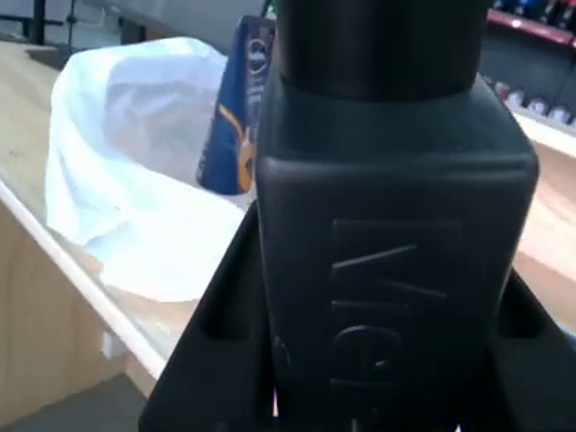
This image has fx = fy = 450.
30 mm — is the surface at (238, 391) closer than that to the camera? No
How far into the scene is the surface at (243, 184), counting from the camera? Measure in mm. 469
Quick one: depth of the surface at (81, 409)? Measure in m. 1.262
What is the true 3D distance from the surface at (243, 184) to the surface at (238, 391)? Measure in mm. 403
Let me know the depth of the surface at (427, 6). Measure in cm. 5.8
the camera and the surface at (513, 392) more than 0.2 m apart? No
